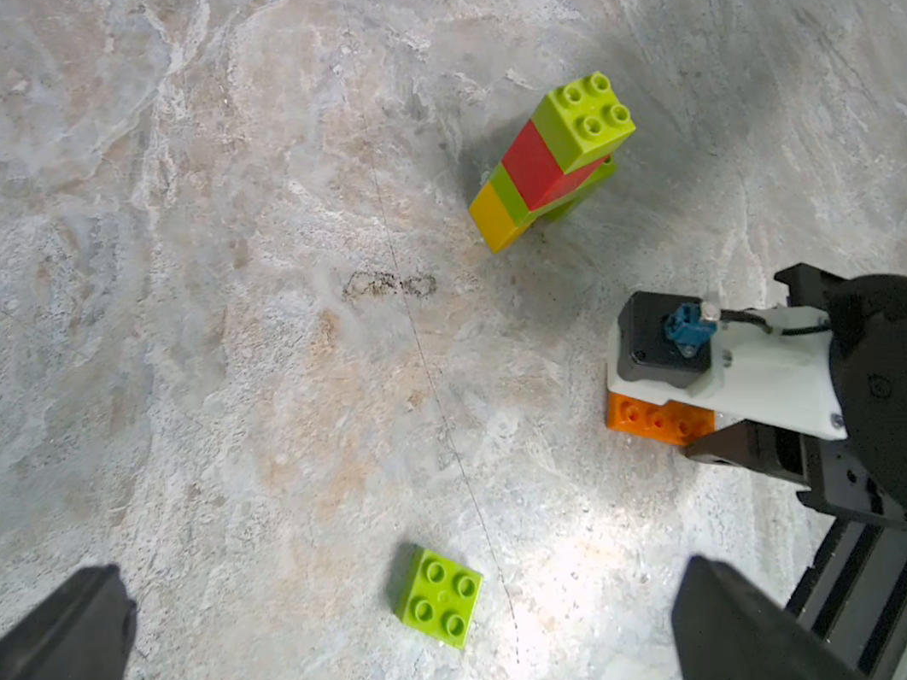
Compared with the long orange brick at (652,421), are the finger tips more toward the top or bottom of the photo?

bottom

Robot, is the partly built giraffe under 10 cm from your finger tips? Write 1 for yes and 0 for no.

0

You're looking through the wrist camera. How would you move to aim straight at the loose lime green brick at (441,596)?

2.1 cm to the right, then 17.4 cm down

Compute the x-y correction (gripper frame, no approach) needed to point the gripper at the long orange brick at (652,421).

14.6 cm to the right, then 13.7 cm down

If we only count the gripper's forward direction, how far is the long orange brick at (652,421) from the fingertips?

19.4 cm

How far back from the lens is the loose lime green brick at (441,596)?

28.0 cm

